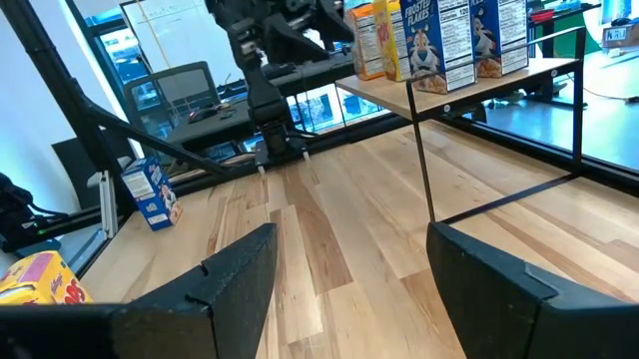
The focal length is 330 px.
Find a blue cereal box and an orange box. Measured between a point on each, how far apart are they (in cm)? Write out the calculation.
Blue cereal box: pixel (435, 19), depth ≈ 33.8 cm
Orange box: pixel (360, 16), depth ≈ 55.8 cm
Offset across the image ≈ 12.7 cm
Depth offset = 55.8 − 33.8 = 22.0 cm
Straight-line distance = √(offset across the image² + depth offset²) = √(12.7² + 22.0²) = 25.4 cm
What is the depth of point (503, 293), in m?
0.07
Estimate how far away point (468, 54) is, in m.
0.36
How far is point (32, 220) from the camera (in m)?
0.73
